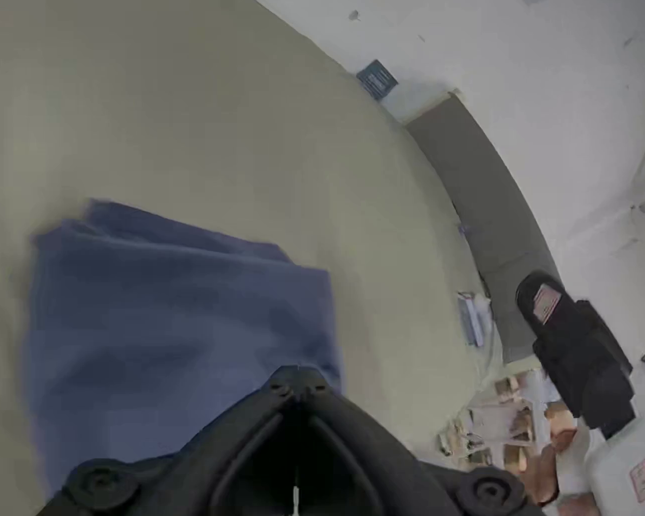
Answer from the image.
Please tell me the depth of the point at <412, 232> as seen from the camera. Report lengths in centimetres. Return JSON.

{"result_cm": 57.5}

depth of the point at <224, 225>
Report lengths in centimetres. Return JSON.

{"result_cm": 22.3}

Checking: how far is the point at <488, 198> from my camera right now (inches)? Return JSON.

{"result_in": 37.3}

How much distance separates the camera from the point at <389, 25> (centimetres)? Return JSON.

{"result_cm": 82.0}

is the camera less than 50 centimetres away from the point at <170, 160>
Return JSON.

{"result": true}

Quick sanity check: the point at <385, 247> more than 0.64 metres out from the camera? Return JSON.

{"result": false}

